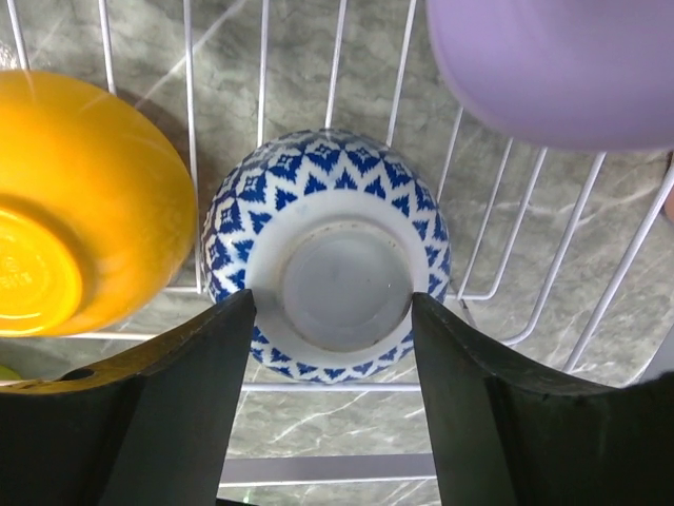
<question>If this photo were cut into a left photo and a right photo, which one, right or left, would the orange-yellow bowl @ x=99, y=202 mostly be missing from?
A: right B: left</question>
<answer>A</answer>
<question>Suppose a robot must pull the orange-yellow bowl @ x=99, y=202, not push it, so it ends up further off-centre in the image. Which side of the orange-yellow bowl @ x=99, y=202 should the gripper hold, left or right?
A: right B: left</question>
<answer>B</answer>
